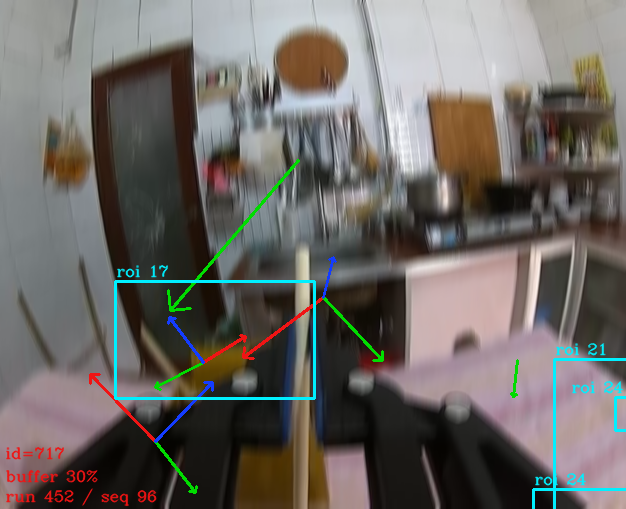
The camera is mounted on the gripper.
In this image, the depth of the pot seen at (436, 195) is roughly 1.15 m.
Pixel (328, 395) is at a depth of 0.07 m.
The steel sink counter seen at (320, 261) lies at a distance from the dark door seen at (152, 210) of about 0.98 m.
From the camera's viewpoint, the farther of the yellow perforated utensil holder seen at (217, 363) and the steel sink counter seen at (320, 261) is the steel sink counter.
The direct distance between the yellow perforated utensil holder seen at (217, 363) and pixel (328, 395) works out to 0.25 m.
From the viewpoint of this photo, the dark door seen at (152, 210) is 1.50 m away.
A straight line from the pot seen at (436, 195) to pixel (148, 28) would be 1.73 m long.
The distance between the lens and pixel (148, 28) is 1.23 m.
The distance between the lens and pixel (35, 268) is 1.11 m.
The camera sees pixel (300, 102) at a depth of 1.36 m.
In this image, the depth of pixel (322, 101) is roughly 1.37 m.
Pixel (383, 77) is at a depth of 1.40 m.
